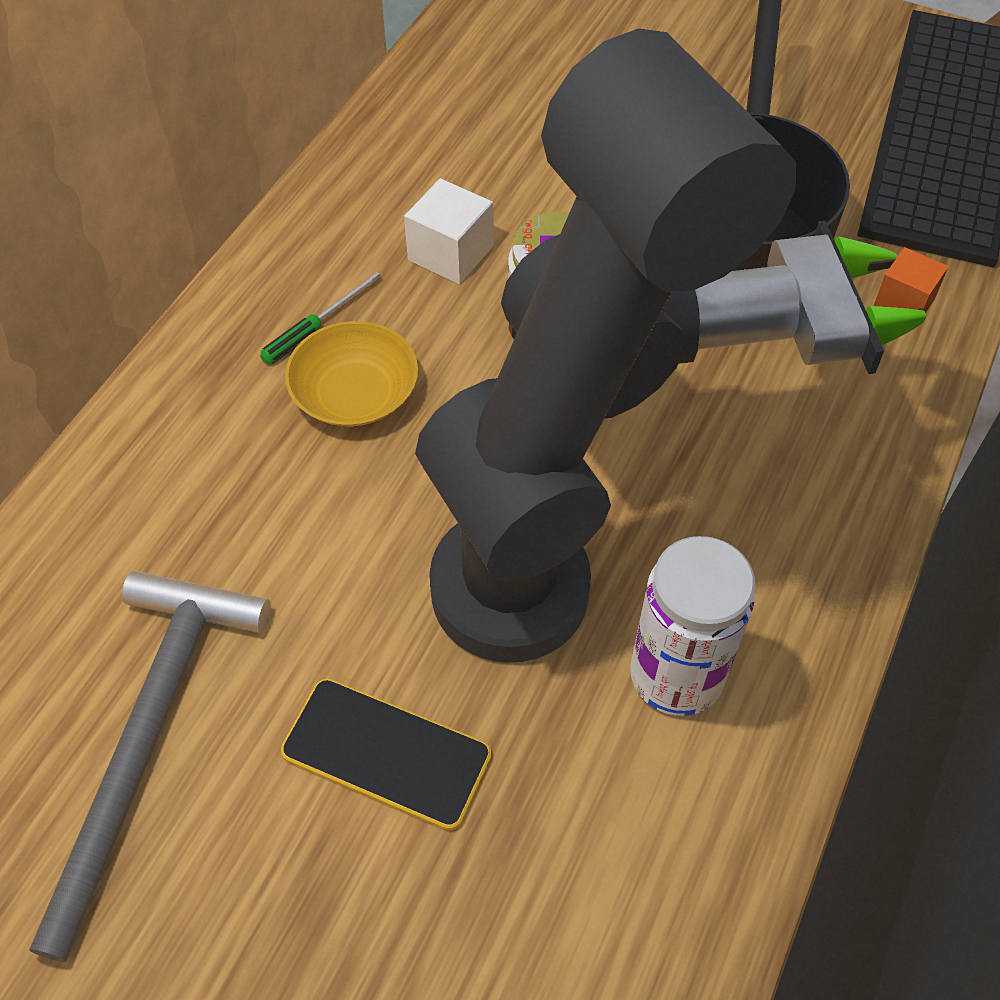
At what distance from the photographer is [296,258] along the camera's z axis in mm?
1148

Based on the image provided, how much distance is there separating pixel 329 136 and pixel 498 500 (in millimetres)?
634

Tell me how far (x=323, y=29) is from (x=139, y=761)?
1.11m

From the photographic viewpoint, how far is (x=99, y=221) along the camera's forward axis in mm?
1334

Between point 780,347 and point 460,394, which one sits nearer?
point 460,394

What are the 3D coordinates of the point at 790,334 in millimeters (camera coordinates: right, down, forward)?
(212, -121, 881)

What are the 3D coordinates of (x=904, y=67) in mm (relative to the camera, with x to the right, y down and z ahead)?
(430, -460, 1282)

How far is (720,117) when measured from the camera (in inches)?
23.36

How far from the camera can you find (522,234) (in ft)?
3.35

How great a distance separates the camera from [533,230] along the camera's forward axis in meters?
1.02

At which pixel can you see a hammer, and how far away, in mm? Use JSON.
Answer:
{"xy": [139, 738], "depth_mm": 858}

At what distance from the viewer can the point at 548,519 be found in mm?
774

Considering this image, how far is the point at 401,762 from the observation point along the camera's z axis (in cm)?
86.6

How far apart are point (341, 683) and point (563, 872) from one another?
0.700 feet

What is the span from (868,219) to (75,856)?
88.8 cm

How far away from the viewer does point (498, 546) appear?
76.7 centimetres

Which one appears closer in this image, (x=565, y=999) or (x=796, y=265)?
(x=565, y=999)

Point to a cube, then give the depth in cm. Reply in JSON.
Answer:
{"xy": [449, 230], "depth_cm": 108.6}

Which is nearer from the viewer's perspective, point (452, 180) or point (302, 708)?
point (302, 708)
